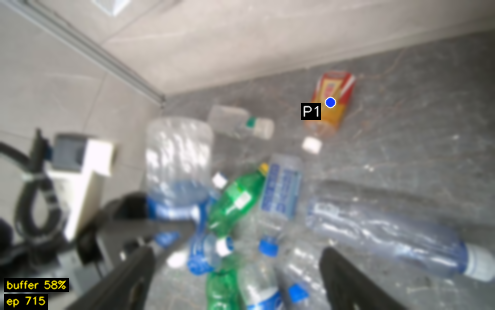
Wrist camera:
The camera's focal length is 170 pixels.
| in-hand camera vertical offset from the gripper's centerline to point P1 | up: 3.2 cm |
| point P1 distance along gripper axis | 23.0 cm |
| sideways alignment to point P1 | right: 16.0 cm |
